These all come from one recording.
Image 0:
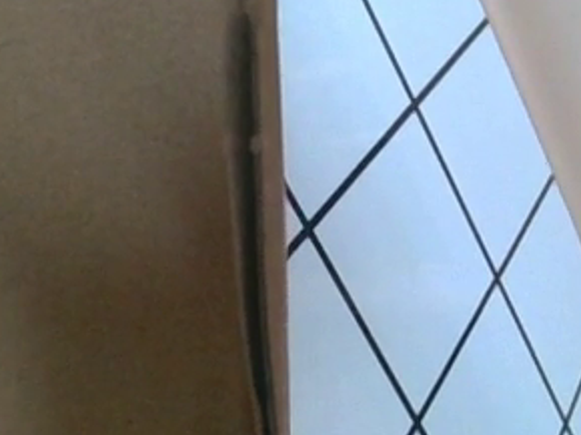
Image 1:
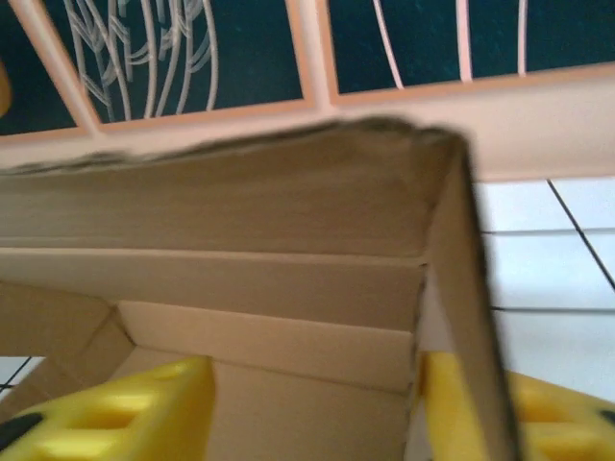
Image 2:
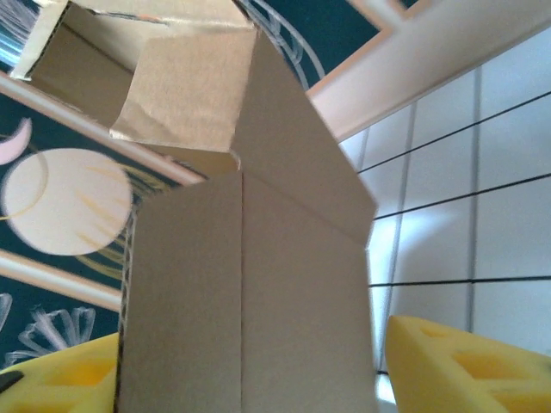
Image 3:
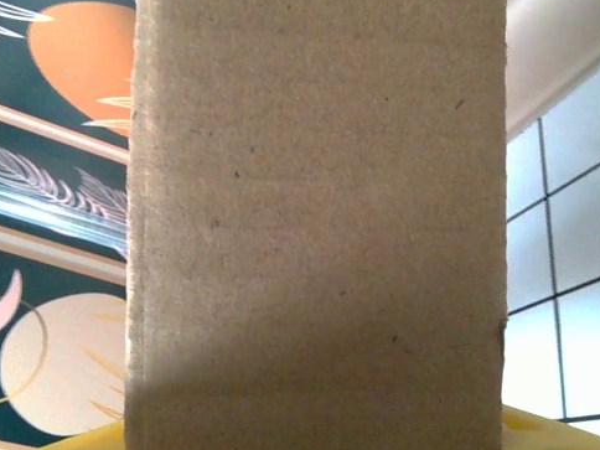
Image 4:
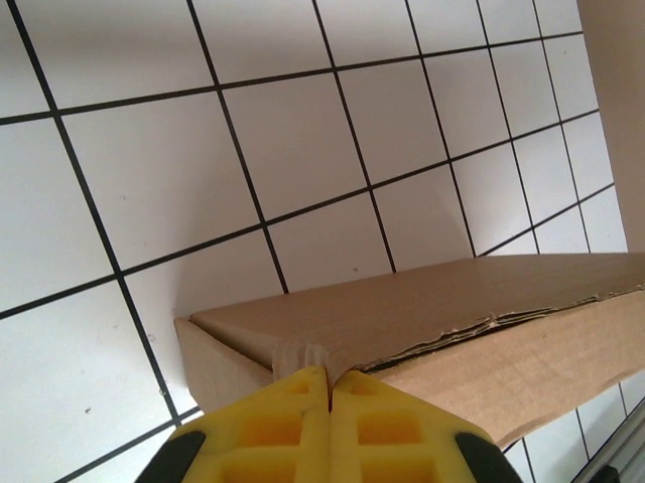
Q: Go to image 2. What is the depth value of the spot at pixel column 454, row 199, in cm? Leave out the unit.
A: 39.5
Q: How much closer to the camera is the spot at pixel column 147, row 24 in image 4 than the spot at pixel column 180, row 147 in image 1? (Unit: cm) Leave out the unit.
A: 28.9
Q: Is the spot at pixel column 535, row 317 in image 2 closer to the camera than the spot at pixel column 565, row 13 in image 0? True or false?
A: True
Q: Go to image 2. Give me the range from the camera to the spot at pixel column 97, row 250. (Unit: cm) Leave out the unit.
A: 77.5
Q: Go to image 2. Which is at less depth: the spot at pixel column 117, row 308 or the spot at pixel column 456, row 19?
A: spot at pixel column 456, row 19
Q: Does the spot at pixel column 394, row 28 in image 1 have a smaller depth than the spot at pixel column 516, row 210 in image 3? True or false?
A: True
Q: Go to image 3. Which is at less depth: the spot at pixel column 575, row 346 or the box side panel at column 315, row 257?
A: box side panel at column 315, row 257
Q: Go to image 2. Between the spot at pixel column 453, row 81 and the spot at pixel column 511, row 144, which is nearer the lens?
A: spot at pixel column 511, row 144
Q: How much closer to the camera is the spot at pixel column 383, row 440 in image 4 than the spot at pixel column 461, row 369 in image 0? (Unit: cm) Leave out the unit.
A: 29.2
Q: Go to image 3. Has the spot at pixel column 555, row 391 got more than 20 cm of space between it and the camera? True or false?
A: True
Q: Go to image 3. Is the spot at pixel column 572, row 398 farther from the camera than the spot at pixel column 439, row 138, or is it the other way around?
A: spot at pixel column 572, row 398
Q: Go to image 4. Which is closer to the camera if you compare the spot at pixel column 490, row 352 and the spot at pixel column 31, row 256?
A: spot at pixel column 490, row 352
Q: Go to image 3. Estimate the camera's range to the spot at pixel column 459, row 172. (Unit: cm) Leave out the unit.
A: 6.8
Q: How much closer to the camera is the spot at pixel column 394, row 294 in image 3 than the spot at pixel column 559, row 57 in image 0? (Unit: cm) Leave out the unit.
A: 38.5
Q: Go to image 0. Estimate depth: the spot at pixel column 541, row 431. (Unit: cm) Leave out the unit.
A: 41.2
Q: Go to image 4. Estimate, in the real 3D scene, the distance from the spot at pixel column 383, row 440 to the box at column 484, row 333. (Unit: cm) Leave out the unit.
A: 7.3
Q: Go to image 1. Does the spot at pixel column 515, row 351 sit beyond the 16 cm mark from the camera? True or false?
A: True
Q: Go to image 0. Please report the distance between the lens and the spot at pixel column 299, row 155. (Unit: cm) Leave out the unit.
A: 30.1
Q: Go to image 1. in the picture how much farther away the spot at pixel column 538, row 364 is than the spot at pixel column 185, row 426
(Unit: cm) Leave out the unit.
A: 18.0
